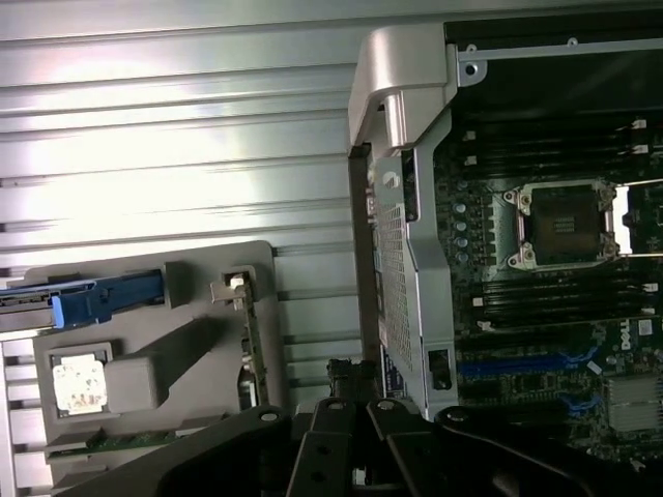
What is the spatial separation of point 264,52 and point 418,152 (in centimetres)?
21.8

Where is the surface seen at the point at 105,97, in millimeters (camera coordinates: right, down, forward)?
(-200, -138, 358)

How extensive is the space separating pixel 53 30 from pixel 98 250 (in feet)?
0.650

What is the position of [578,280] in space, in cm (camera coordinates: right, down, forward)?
(21.3, 2.3, 34.7)

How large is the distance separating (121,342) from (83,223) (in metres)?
0.112

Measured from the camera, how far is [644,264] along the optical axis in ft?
1.148

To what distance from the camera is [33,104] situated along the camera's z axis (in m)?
0.358

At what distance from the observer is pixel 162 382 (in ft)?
0.738

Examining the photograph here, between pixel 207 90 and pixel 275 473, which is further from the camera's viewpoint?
pixel 207 90

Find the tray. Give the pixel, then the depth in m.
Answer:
(206, 272), 0.357 m

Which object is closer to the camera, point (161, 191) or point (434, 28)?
point (434, 28)

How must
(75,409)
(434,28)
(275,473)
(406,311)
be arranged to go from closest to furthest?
1. (275,473)
2. (434,28)
3. (406,311)
4. (75,409)

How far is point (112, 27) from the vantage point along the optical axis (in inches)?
14.03

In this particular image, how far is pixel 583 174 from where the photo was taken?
0.345 meters

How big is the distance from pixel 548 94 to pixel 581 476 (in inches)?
11.30

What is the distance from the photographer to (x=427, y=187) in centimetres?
21.1

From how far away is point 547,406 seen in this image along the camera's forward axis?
35.1 centimetres

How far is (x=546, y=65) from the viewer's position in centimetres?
21.3
